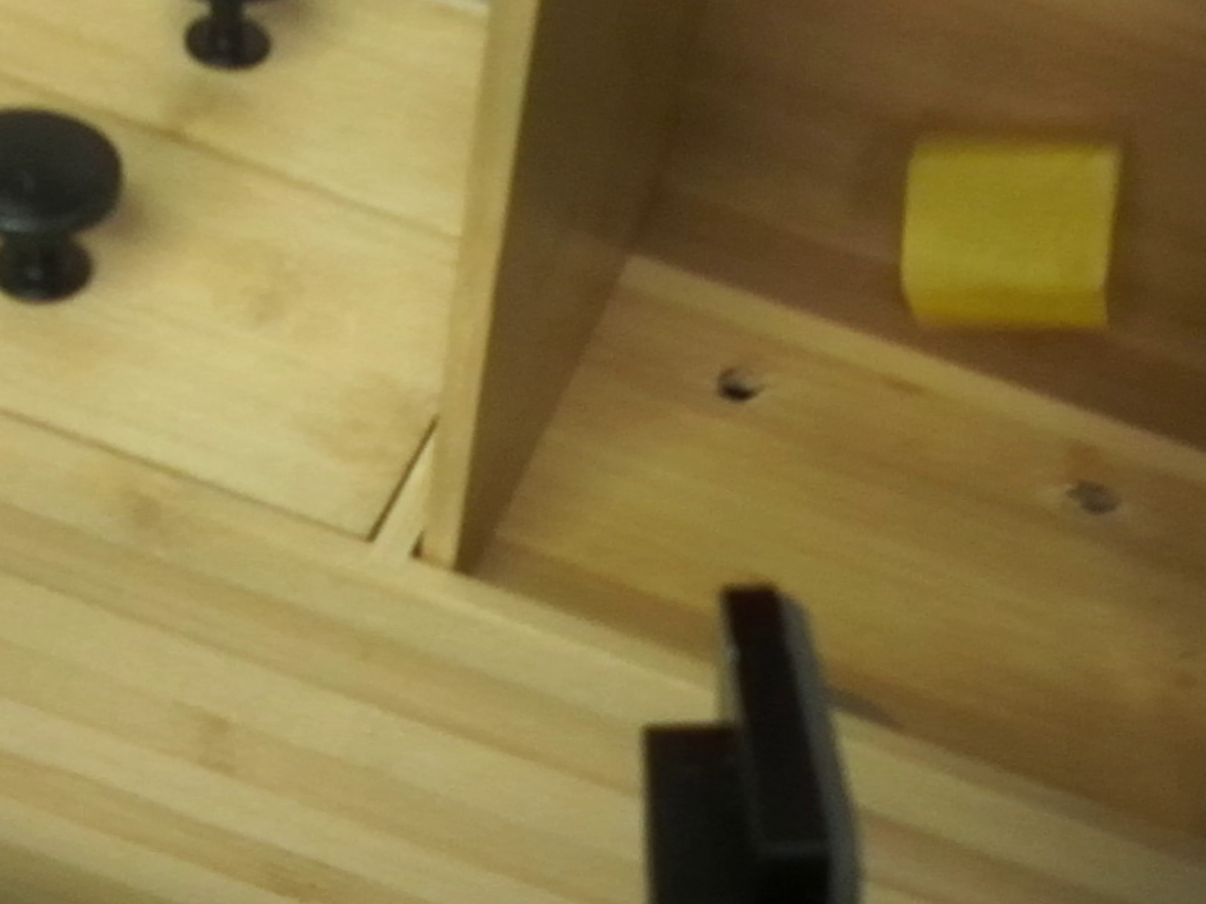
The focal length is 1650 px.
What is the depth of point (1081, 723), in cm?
29.6
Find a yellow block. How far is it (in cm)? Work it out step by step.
Position in the image: (1008, 194)
Endpoints: (904, 226), (1111, 238)
Span in pixels = sqrt((1111 - 904)^2 + (238 - 226)^2) = 207 px
Physical span: about 4.1 cm
Distance = focal length * physical span / span in pixels = 1650 * 4.1 / 207 = 32.7 cm
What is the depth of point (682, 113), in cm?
34.7
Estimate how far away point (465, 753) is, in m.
0.304
